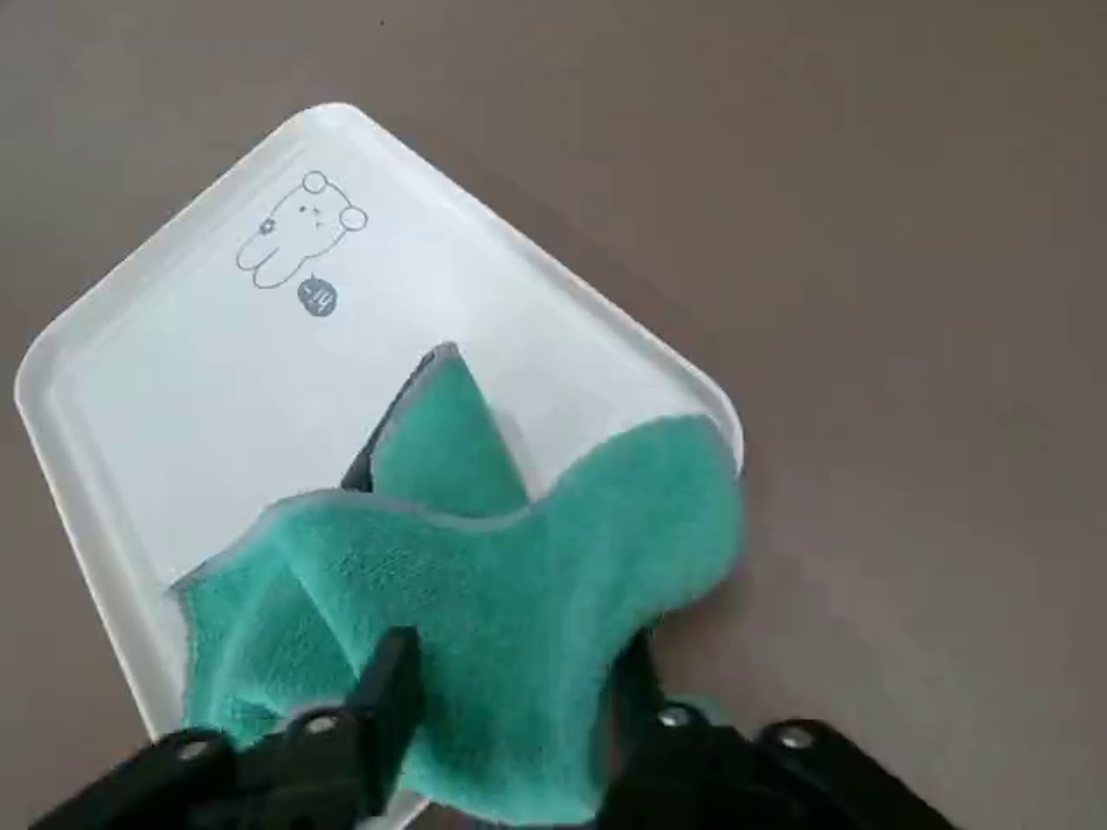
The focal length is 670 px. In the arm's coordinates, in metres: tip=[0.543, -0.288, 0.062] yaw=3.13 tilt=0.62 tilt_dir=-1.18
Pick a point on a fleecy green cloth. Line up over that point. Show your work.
Fleecy green cloth: pixel (466, 590)
Where the gripper would land: (519, 652)
Error right in the image ≈ -0.010 m
Error up in the image ≈ 0.013 m
Image right, in the arm's axes = (cos(yaw), sin(yaw)) = (cos(3.13), sin(3.13)) = (-1.000, 0.012)
Image up, in the arm's axes = (-sin(yaw), cos(yaw)) = (-0.012, -1.000)
Move = error right × image right + error up × image up = -0.010 × (-1.000, 0.012) + 0.013 × (-0.012, -1.000) = (0.010, -0.013) m
New position = tip + move = (0.543, -0.288) + (0.010, -0.013) = (0.553, -0.301) m
Length of the move = √(0.010² + (-0.013)²) = 0.016 m
Lined up before moving (within 0.02 m)? 0.016 < 0.02, so yes
